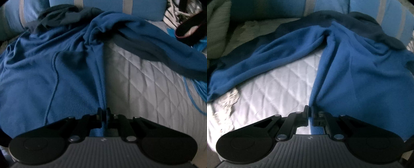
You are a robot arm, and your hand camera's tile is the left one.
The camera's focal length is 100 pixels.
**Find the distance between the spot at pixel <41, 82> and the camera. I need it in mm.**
181 millimeters

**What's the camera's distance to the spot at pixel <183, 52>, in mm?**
166 millimeters

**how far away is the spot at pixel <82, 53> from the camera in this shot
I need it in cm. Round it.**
22 centimeters

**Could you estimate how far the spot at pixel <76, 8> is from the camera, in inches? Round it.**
12 inches

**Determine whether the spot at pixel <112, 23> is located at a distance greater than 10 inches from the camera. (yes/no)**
no

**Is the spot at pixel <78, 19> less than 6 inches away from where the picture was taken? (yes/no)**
no

